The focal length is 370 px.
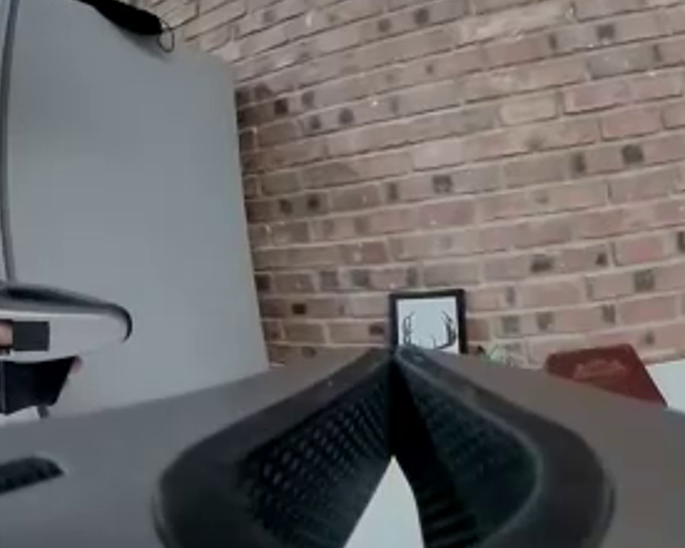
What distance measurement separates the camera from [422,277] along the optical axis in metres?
0.762

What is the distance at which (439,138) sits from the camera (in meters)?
0.676

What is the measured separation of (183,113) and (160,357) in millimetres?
434

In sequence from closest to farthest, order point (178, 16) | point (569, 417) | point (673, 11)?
point (569, 417) → point (673, 11) → point (178, 16)

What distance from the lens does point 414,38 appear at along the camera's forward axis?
644 millimetres

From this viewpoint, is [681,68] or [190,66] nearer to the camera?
[681,68]

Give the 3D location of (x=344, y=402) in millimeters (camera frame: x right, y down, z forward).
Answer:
(0, 31, 93)

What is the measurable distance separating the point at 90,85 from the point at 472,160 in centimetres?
66.2

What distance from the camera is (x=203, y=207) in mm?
719

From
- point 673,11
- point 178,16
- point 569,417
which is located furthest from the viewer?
point 178,16

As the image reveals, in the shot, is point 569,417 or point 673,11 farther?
point 673,11

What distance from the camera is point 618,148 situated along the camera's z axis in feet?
1.769

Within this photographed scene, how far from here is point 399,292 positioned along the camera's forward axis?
2.594 ft

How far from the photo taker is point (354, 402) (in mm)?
97

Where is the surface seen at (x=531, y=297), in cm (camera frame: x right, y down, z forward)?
(35.4, 5.8, 67.7)

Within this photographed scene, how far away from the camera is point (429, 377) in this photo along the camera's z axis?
0.096 metres

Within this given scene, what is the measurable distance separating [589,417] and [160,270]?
26.05 inches

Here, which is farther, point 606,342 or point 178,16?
point 178,16

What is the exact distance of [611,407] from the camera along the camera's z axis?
0.071 metres

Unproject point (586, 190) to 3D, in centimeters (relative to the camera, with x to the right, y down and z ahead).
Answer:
(43.8, -13.1, 58.5)

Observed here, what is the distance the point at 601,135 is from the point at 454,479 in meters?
0.690

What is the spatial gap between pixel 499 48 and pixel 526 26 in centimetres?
7.0

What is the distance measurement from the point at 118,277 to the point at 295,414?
1.891ft
